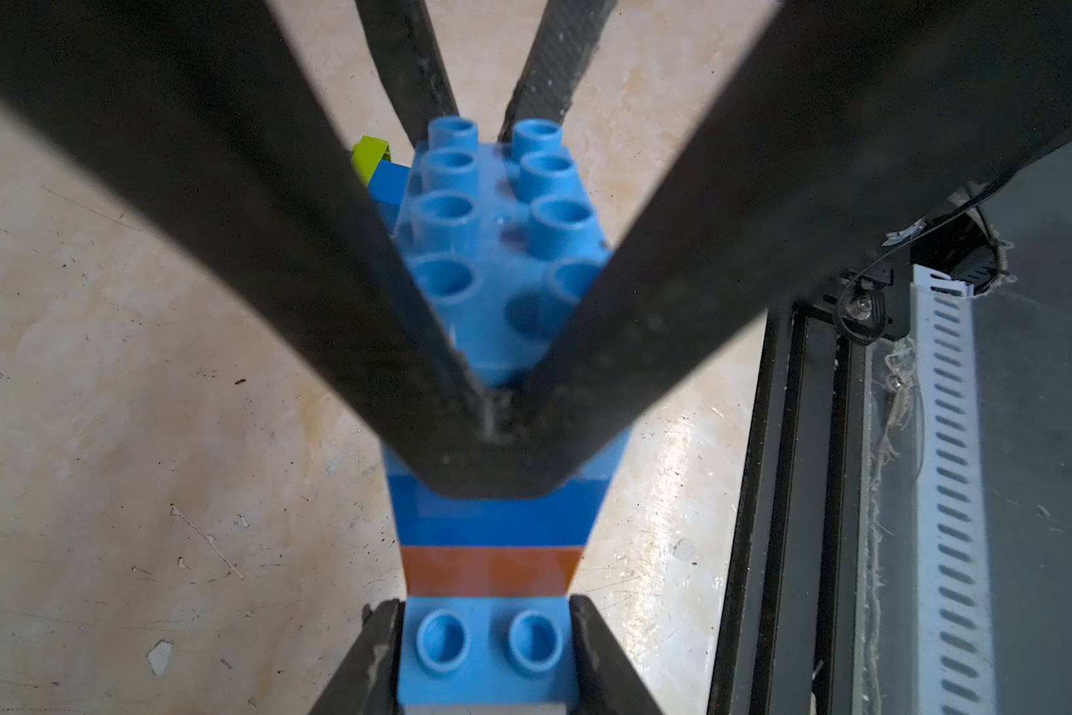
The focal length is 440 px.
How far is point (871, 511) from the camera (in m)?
0.251
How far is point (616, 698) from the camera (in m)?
0.066
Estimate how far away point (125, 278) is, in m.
0.294
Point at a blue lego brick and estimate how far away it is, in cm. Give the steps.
Location: (488, 652)
Edges: (400, 661), (574, 660)
Size in the image = √((574 − 400)² + (661 − 660)²) = 174 px
Real size ≈ 3.0 cm
Distance from the camera = focal length × real size / size in the image = 440 × 3.0 / 174 = 7.6 cm
